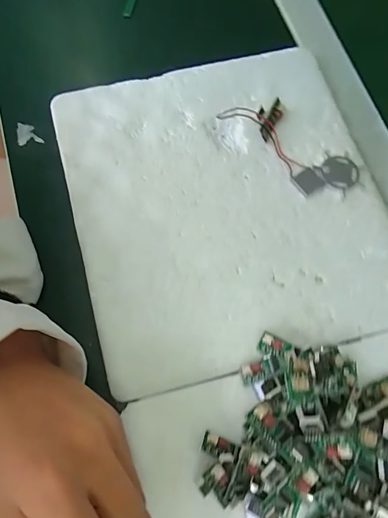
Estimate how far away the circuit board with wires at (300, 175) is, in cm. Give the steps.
Edges: (246, 107), (344, 193)
True span ~ 10.7 cm
Apparent span = sqrt((344 - 246)**2 + (193 - 107)**2) = 130 px
Focal length ~ 350 px
Distance from the camera = focal length * true span / apparent span = 350 * 10.7 / 130 = 28.8 cm
